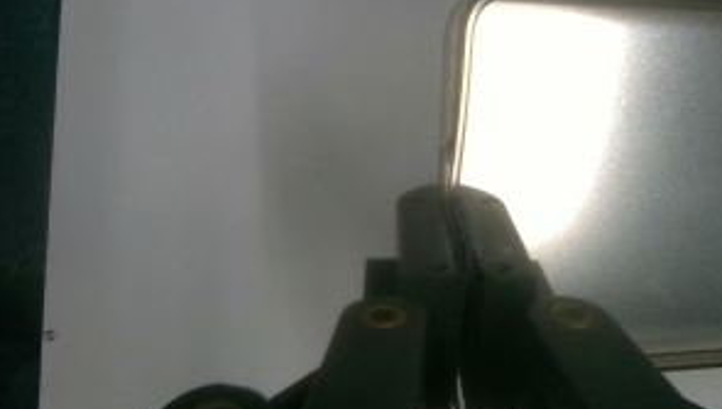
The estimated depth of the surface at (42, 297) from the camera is 16 cm.
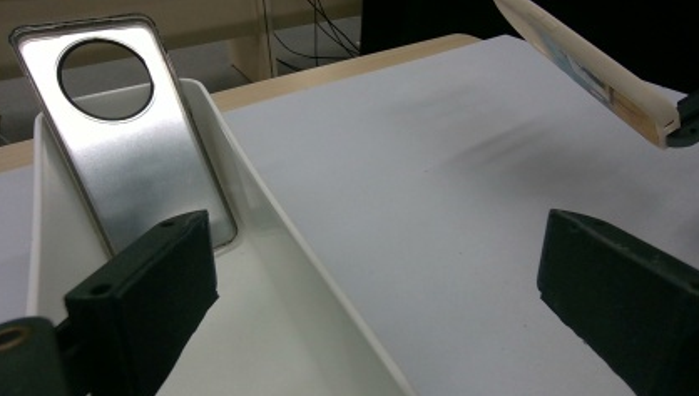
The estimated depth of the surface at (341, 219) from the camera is 29 cm.
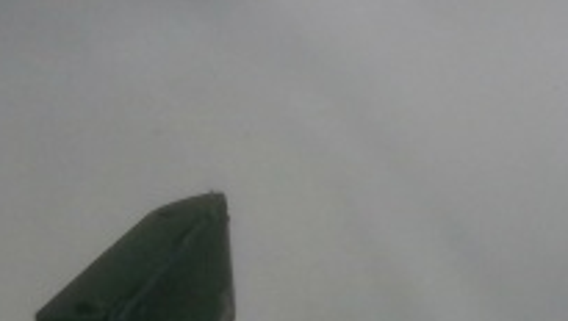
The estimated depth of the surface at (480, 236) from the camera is 20 cm.
